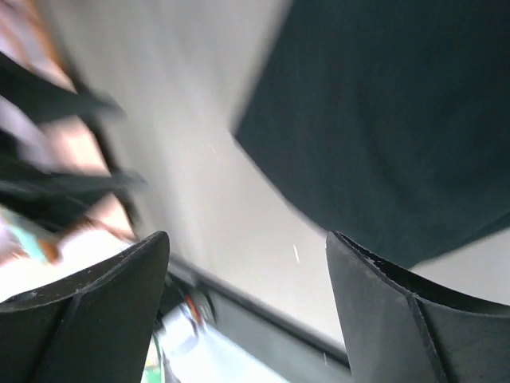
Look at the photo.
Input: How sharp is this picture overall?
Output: It is quite blurry, with most of the scene smeared or out of focus.
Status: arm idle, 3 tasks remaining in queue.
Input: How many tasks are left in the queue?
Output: 3 tasks
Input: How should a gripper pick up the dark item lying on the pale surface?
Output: It looks like cloth, so pinch an edge or fold gently and lift it slowly.
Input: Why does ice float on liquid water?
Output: Ice is less dense than liquid water because water expands as it freezes.
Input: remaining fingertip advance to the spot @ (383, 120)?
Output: Roughly 90 mm ahead of the tips.
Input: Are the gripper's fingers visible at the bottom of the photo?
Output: Yes, they are.
